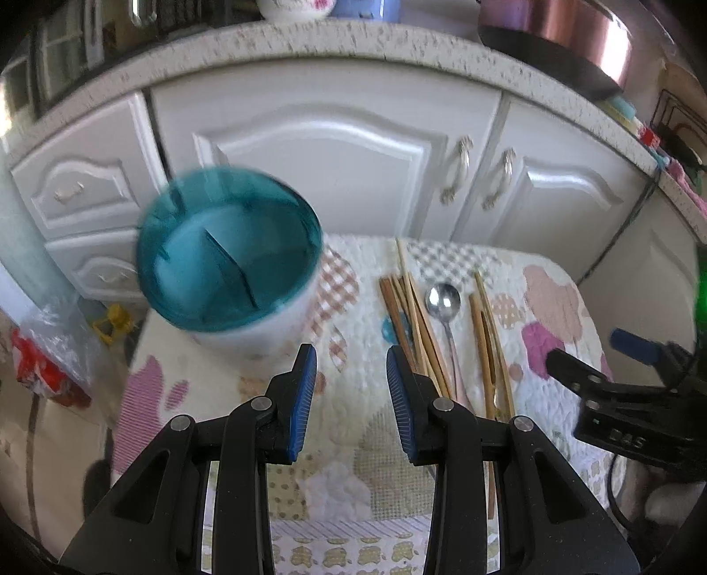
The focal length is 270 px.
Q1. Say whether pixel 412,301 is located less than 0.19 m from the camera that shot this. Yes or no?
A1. No

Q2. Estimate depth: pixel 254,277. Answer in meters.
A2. 0.180 m

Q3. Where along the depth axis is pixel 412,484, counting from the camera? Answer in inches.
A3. 6.8 in

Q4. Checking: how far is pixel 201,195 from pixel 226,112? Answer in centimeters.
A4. 16.4 cm

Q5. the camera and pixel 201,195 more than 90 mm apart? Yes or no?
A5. Yes

